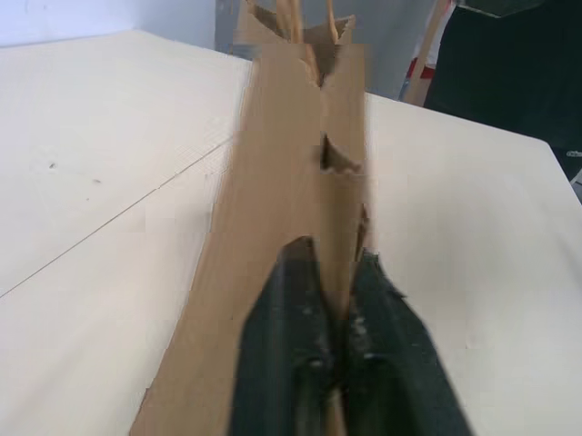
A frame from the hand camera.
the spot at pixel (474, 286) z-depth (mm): 254
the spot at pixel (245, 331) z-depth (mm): 64
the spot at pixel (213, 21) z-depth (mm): 874
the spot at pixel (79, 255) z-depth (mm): 220
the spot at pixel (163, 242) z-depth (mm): 239
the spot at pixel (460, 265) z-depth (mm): 271
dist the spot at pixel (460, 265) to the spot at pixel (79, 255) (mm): 264
